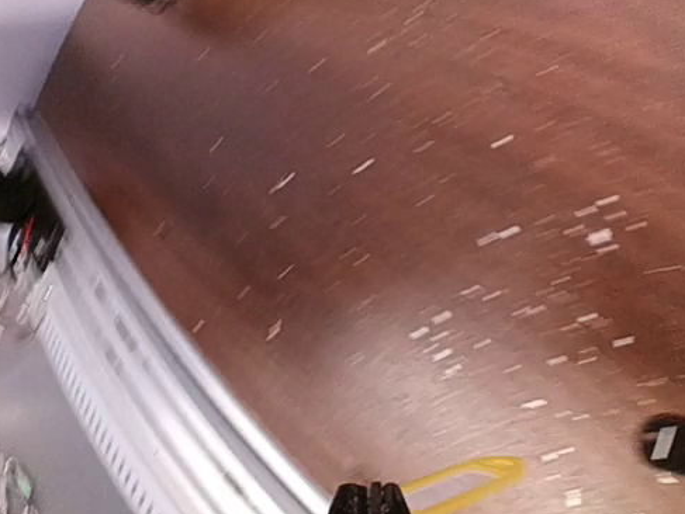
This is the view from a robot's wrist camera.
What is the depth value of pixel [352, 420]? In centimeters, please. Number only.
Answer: 23.0
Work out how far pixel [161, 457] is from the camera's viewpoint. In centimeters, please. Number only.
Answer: 30.7
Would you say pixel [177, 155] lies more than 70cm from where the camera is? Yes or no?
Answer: No
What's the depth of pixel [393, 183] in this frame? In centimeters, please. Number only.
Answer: 23.0
